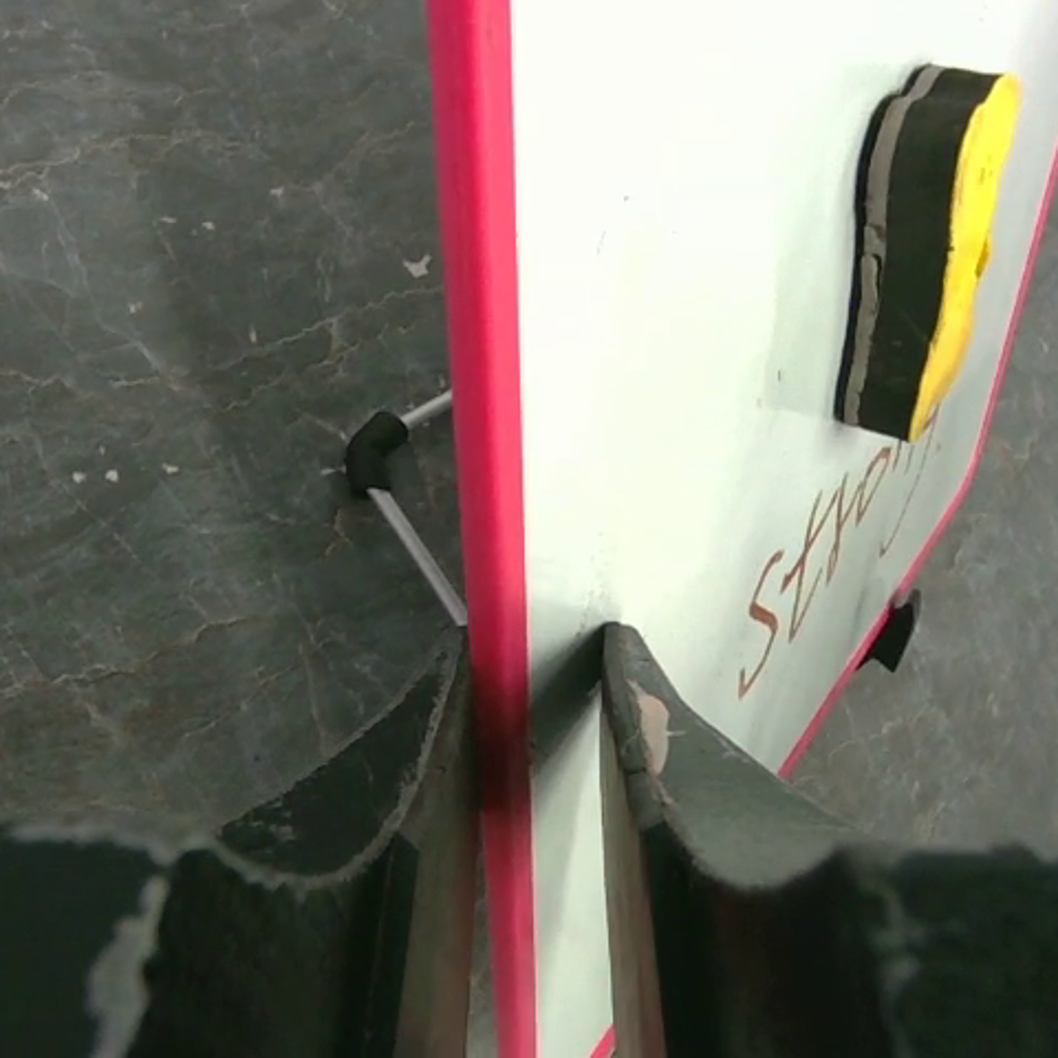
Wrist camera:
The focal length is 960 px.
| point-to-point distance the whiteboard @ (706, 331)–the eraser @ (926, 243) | 6.4 cm |
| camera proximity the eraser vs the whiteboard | The whiteboard |
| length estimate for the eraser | 7.3 cm |
